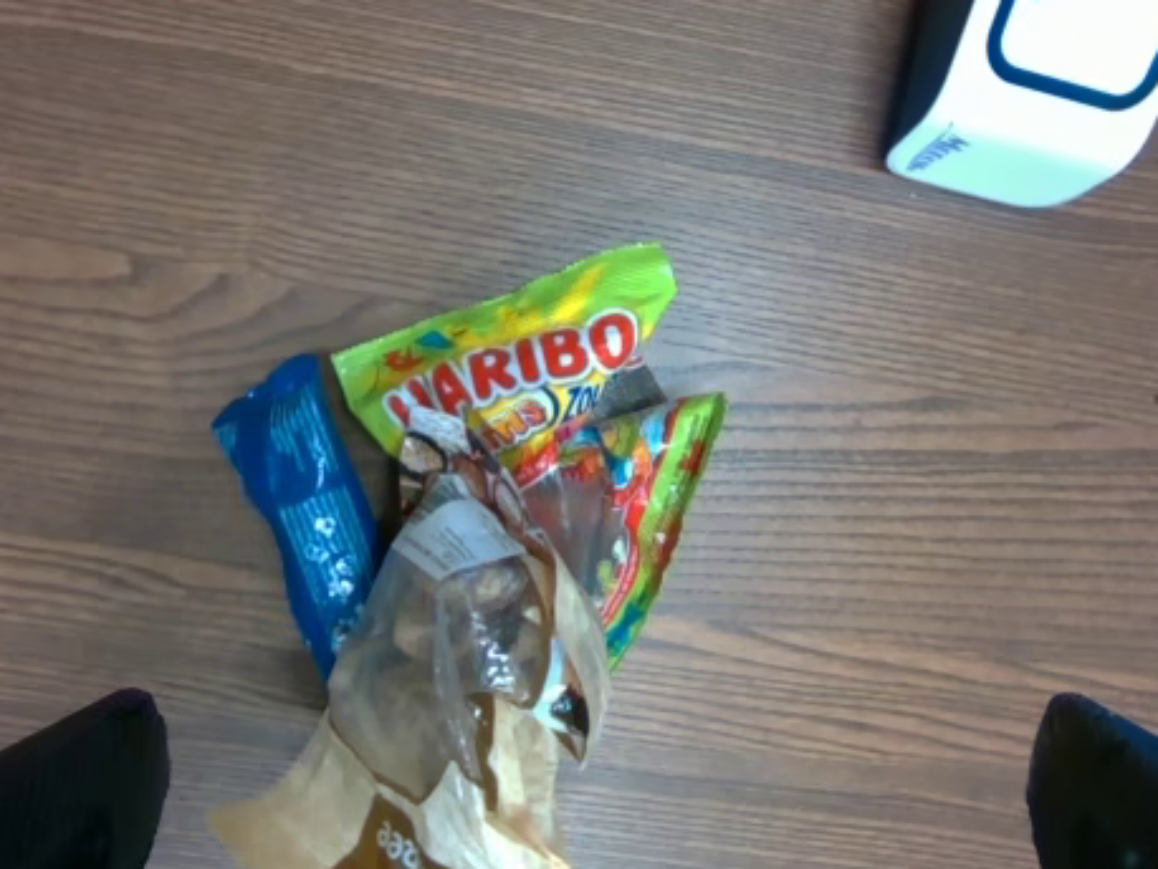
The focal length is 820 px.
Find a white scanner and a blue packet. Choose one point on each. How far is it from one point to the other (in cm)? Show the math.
White scanner: at (1042, 66), depth ≈ 31.1 cm
Blue packet: at (271, 425), depth ≈ 30.2 cm
Difference in the image plane ≈ 32.1 cm
Depth difference = 31.1 - 30.2 = 0.9 cm
Distance = √(difference in the image plane² + depth difference²) = √(32.1² + 0.9²) = 32.1 cm
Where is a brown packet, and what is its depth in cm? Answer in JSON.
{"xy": [474, 670], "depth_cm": 26.2}
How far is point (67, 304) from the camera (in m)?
0.339
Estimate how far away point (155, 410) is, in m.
0.345
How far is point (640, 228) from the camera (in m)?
0.364
